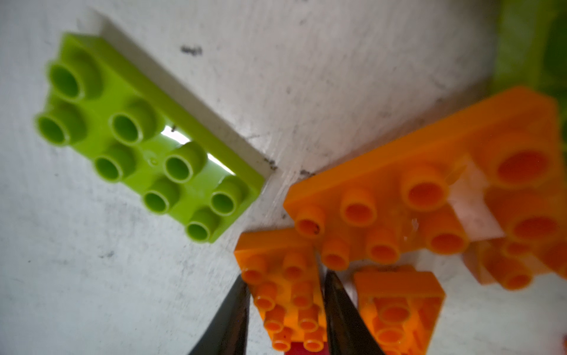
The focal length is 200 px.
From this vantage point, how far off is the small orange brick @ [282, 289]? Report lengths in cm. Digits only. 8.6
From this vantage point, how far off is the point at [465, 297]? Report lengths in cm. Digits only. 9.9
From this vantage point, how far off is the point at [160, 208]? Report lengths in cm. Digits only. 6.7
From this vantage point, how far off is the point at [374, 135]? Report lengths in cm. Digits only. 6.7
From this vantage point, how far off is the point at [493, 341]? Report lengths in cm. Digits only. 11.4
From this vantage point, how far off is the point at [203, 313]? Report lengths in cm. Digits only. 11.6
